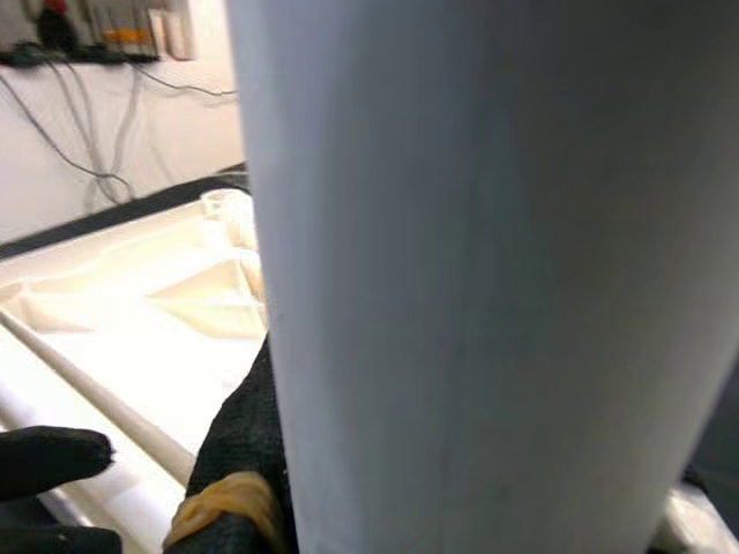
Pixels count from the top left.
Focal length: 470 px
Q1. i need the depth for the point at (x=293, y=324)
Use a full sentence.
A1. The point at (x=293, y=324) sits 5.7 centimetres from the camera.

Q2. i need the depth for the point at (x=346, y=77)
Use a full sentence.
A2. The point at (x=346, y=77) sits 4.3 centimetres from the camera.

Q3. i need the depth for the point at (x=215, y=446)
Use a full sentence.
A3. The point at (x=215, y=446) sits 6.9 centimetres from the camera.

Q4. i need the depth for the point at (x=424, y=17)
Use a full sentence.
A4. The point at (x=424, y=17) sits 4.1 centimetres from the camera.

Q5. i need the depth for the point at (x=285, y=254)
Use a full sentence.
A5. The point at (x=285, y=254) sits 5.4 centimetres from the camera.

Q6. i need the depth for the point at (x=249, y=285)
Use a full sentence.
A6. The point at (x=249, y=285) sits 40.1 centimetres from the camera.

